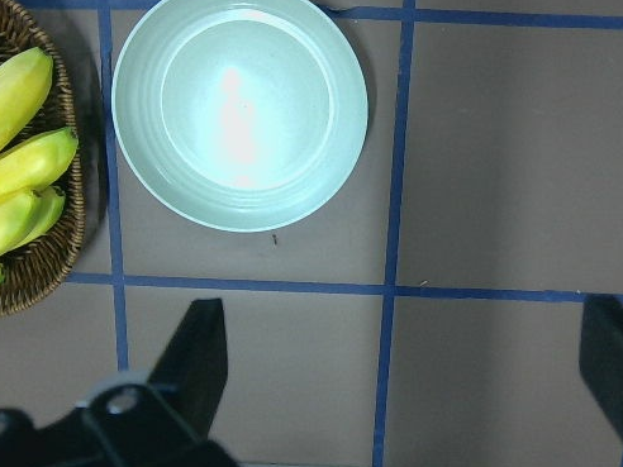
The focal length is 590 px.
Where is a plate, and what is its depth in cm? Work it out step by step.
Pixel: (241, 108)
Edge pixels: (147, 13), (331, 196)
Size in pixels = √((331 - 147)² + (196 - 13)²) = 260 px
Physical size ≈ 19.5 cm
Depth = focal length · physical size / size in pixels = 590 · 19.5 / 260 = 44.2 cm
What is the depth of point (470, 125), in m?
0.482
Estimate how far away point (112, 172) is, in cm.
49.2
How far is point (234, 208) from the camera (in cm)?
48.5
